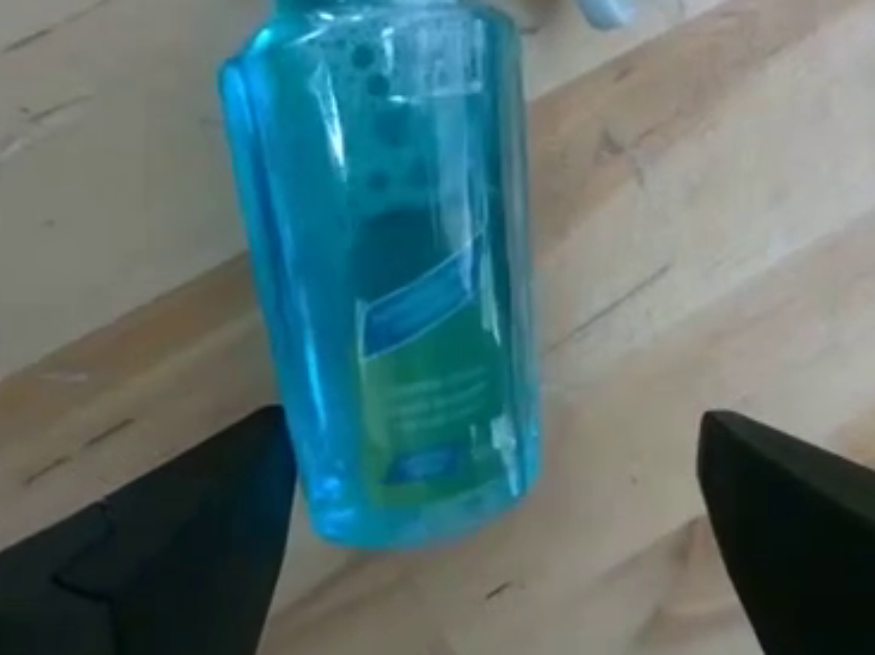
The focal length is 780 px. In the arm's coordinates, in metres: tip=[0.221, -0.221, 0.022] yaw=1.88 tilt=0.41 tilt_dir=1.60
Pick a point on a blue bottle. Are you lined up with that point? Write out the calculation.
Blue bottle: at (383, 276)
Spot straight below the gripper: (501, 438)
Error right in the picture ≈ -0.018 m
Error up in the picture ≈ 0.031 m
Picture right, in the arm's axes = (cos(yaw), sin(yaw)) = (cos(1.88), sin(1.88)) = (-0.304, 0.953)
Picture up, in the arm's axes = (-sin(yaw), cos(yaw)) = (-0.953, -0.304)
Move = error right × picture right + error up × picture up = -0.018 × (-0.304, 0.953) + 0.031 × (-0.953, -0.304) = (-0.024, -0.027) m
New position = tip + move = (0.221, -0.221) + (-0.024, -0.027) = (0.197, -0.248) m
Length of the move = √((-0.024)² + (-0.027)²) = 0.036 m
Lined up (within 0.02 m)? 0.036 ≥ 0.02, so no
